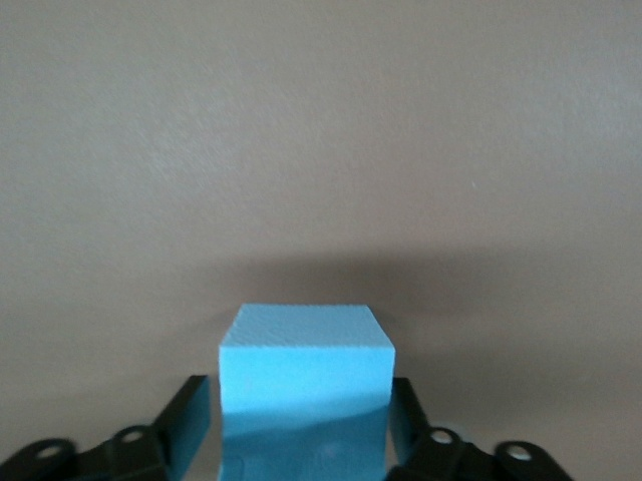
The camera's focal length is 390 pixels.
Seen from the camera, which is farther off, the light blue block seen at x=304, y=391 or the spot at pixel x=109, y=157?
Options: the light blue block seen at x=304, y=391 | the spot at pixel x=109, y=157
the spot at pixel x=109, y=157

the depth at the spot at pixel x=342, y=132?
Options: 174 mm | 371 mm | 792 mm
174 mm

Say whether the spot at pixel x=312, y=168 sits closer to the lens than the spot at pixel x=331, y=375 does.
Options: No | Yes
No

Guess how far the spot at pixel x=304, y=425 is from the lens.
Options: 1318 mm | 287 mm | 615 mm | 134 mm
134 mm

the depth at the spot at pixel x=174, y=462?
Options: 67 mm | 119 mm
119 mm

